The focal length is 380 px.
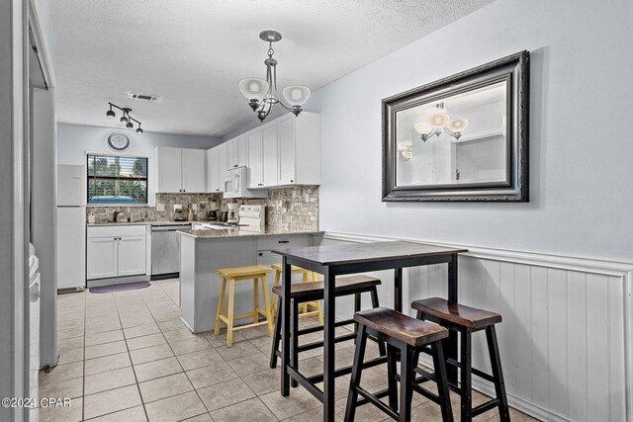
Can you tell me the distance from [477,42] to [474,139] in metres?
0.65

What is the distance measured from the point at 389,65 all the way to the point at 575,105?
5.22 ft

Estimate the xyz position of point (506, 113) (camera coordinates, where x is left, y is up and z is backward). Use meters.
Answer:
(-1.14, 0.59, -2.26)

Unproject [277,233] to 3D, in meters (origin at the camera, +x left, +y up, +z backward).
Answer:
(0.40, -0.24, -3.89)

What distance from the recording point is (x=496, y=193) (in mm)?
2322

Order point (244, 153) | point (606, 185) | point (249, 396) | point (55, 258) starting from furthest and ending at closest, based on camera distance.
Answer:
point (244, 153) > point (55, 258) > point (249, 396) > point (606, 185)

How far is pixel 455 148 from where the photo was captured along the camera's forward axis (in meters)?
2.60

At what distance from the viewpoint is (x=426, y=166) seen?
9.23 ft

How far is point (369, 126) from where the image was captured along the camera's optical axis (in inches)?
135

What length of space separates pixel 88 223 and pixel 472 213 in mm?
5363

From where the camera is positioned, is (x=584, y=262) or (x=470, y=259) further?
(x=470, y=259)

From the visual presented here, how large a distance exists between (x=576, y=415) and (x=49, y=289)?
3.38 meters

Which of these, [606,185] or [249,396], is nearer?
[606,185]

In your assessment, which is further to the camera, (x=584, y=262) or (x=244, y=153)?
(x=244, y=153)

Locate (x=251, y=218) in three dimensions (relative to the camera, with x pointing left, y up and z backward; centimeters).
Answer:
(96, -12, -560)

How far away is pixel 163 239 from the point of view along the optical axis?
19.6ft

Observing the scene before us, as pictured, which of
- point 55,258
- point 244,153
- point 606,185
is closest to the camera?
point 606,185

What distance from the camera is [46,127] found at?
2.66 meters

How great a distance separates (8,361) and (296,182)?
314 cm

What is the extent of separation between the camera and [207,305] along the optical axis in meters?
3.53

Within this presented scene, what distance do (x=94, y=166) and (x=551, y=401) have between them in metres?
6.66

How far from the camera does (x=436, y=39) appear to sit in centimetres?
279

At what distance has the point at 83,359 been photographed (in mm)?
2877
